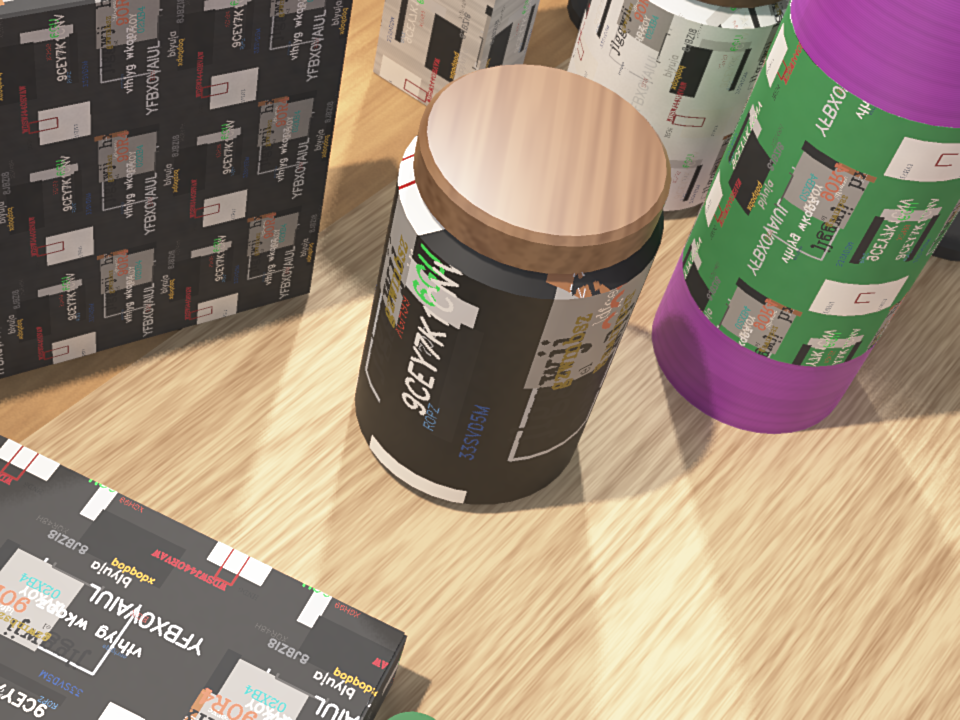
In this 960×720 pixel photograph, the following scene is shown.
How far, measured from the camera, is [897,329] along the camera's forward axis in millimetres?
575

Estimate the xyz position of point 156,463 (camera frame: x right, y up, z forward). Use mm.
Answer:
(-105, -33, 473)

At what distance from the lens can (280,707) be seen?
1.294 ft

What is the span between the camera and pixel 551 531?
48.5 centimetres

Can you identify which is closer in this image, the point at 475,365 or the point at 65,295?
the point at 475,365

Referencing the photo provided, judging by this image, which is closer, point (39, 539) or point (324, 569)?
point (39, 539)

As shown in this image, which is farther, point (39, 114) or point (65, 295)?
point (65, 295)

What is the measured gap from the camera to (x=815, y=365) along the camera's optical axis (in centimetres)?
49.8

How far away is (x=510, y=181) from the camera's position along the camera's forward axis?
0.397 meters

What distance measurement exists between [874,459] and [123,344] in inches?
10.63

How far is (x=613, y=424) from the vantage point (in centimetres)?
51.8

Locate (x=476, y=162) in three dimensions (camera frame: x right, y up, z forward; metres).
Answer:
(-0.001, 0.054, 0.399)

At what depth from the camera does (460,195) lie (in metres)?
0.390

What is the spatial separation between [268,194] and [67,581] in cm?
14.3

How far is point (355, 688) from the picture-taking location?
0.402m

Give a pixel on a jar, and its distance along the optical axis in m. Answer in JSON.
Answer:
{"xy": [507, 279], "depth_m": 0.398}

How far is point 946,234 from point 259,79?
308 millimetres

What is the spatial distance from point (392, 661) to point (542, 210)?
13.3 centimetres
